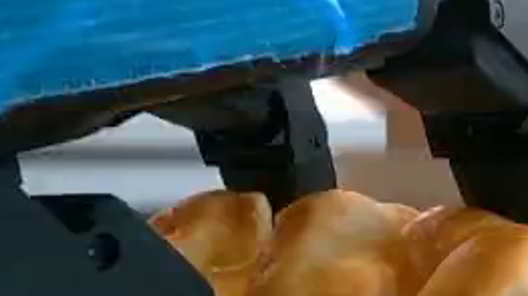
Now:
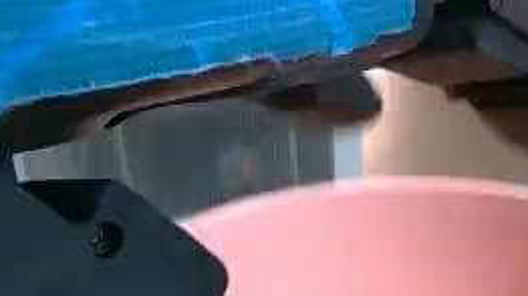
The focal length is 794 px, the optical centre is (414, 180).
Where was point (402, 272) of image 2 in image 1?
out of view
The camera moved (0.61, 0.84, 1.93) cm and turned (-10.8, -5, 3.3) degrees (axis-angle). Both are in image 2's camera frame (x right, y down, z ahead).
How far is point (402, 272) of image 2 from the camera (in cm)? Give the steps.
In image 1: out of view, so can't triangulate
Depth by eye ≈ 27.7 cm
